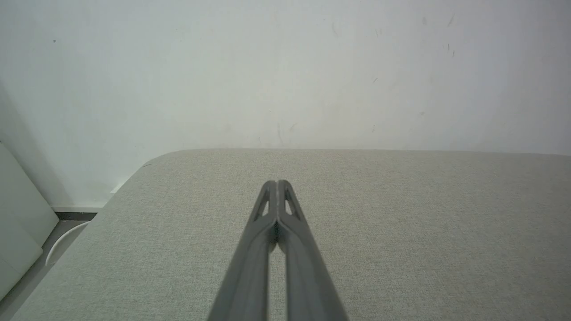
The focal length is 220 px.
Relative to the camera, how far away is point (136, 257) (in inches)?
9.61

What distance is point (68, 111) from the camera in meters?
0.550

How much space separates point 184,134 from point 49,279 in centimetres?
42.9

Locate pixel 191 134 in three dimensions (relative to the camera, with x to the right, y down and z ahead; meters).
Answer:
(-0.260, -0.057, 0.609)

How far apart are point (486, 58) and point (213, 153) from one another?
2.240 feet

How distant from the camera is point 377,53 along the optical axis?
500 mm

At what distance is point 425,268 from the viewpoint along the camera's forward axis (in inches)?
8.72

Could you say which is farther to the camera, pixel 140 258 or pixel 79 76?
pixel 79 76

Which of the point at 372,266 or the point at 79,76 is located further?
the point at 79,76

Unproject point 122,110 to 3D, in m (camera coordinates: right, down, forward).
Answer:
(-0.422, -0.116, 0.561)

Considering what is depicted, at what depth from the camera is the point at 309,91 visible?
0.548 metres

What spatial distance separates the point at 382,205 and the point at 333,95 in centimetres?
33.8

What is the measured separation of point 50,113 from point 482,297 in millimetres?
916

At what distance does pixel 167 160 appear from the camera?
43.7 cm

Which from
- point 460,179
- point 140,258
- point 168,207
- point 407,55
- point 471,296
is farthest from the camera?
point 407,55

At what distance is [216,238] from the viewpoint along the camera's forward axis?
10.31 inches

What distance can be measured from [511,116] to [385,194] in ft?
1.952

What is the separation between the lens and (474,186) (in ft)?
1.117

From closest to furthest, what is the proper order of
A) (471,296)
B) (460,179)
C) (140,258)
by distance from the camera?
(471,296)
(140,258)
(460,179)

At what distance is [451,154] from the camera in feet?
1.485

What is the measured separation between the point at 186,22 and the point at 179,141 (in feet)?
1.002

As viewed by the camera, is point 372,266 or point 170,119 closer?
point 372,266

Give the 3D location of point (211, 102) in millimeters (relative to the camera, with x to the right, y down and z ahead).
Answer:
(-187, -134, 559)
